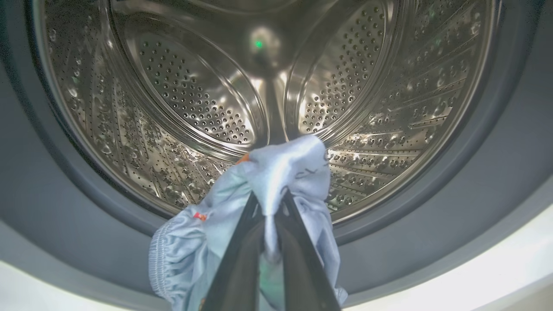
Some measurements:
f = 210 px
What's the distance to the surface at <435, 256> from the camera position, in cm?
15.9 centimetres, roughly.
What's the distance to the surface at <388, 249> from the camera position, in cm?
18.9 centimetres, roughly.
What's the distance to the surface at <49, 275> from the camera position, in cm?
10.6 centimetres, roughly.
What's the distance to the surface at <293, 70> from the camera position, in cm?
36.1 centimetres, roughly.
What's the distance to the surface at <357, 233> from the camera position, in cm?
21.8 centimetres, roughly.
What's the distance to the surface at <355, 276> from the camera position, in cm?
19.4 centimetres, roughly.
